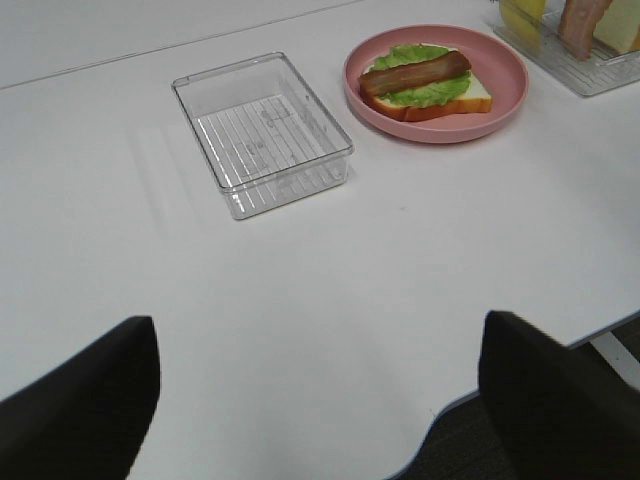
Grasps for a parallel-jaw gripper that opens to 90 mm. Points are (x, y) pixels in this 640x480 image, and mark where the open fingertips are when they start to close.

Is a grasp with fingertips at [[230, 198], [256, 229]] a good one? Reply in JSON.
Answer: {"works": false, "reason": "finger_hits_object"}

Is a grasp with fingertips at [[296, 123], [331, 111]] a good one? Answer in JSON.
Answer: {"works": true}

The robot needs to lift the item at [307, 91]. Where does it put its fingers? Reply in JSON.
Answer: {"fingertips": [[187, 163], [220, 154]]}

